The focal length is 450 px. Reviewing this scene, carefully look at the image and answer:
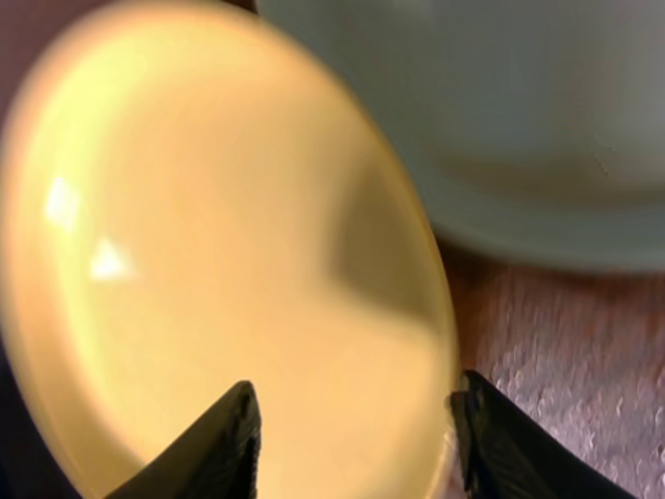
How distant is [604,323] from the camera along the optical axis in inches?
4.70

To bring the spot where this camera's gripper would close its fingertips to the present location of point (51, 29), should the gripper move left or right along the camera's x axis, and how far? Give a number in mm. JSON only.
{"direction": "left", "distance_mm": 142}

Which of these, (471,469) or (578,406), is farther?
(578,406)

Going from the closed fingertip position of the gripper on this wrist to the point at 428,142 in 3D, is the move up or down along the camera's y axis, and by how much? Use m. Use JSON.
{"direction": "up", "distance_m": 0.067}

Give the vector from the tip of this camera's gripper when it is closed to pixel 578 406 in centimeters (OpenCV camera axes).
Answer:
(6.7, 1.0, 3.0)

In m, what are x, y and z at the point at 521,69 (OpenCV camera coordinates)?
(0.052, -0.050, 0.122)

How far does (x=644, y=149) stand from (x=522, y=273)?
44mm

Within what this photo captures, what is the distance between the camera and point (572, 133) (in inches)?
4.65

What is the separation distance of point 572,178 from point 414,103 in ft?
0.17

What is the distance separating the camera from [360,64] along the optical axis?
0.14 metres

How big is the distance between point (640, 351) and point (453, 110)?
84 mm

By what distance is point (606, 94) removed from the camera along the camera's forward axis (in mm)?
113

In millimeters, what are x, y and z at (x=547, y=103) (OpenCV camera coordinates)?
(59, -40, 120)

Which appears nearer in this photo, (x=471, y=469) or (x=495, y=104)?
(x=471, y=469)

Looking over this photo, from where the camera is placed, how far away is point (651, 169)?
0.11 meters

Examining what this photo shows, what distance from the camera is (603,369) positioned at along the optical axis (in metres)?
0.12

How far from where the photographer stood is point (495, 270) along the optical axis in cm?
13.2

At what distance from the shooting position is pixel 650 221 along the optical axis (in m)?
0.11

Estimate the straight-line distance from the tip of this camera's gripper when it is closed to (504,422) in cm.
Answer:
3.6

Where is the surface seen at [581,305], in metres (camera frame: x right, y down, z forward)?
(0.069, 0.016, 0.122)

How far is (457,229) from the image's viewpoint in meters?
0.13

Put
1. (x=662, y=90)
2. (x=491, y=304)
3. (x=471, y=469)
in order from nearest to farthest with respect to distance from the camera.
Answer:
1. (x=471, y=469)
2. (x=662, y=90)
3. (x=491, y=304)

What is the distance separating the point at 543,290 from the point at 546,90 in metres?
0.06

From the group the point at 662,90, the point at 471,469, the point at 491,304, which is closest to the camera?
the point at 471,469

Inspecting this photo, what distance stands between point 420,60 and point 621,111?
57 mm

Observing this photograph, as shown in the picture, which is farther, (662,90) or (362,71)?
(362,71)

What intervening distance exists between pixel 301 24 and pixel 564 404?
5.73 inches
